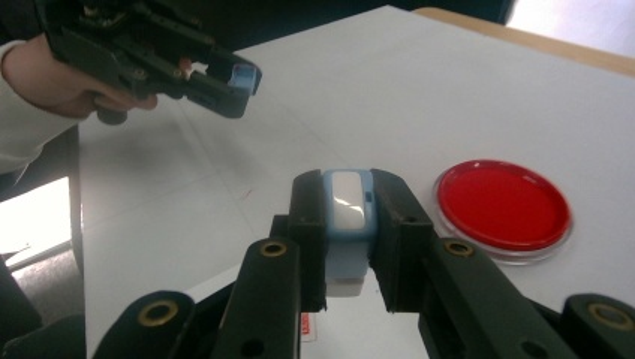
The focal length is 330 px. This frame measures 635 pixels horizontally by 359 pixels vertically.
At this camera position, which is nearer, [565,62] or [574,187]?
[574,187]

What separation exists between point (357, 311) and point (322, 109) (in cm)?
21.2

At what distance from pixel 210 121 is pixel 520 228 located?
0.286 m

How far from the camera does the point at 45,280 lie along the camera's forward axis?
106.9cm

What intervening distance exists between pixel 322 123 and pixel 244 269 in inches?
10.31

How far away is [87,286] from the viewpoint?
0.204m

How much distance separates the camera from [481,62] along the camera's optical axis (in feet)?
1.235

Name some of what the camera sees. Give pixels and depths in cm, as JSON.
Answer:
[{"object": "cap", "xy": [244, 77], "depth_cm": 23.4}]

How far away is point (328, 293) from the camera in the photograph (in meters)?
0.105

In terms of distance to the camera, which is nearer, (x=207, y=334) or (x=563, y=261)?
(x=207, y=334)

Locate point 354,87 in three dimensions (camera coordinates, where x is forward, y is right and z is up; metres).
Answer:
(0.361, 0.041, 0.101)

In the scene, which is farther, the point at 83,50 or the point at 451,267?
the point at 83,50

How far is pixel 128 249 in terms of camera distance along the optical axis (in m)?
0.223

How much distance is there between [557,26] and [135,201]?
178.4cm

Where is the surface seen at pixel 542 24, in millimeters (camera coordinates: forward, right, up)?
(1445, 1011, 692)

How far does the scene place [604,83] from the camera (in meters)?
0.318

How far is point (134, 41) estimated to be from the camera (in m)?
0.228

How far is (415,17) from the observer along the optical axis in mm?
503
